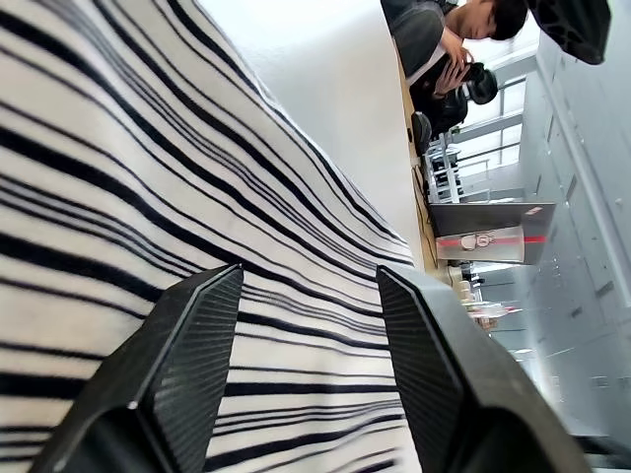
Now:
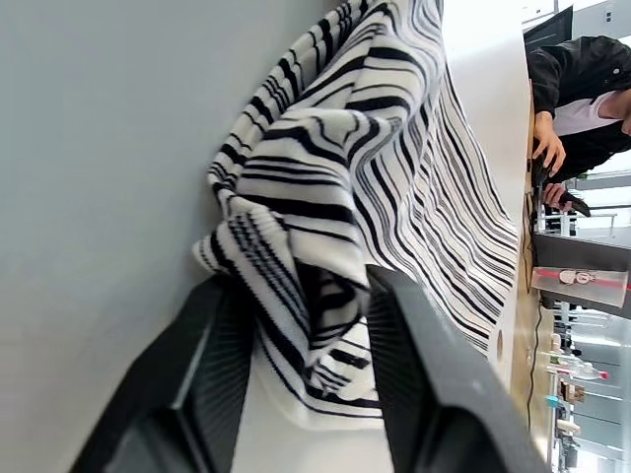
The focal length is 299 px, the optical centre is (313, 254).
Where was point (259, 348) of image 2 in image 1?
moved
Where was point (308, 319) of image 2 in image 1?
moved
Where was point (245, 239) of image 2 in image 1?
moved
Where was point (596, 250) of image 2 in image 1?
[489, 211]
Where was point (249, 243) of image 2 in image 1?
moved
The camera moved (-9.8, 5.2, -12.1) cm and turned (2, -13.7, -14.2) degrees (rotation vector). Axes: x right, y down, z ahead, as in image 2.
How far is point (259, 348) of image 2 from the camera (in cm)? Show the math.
Same point in image 1: it moved, so can't triangulate
Depth by eye ~ 8.5 cm
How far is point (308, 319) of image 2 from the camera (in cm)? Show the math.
Same point in image 1: it moved, so can't triangulate
Depth by eye ~ 7.8 cm
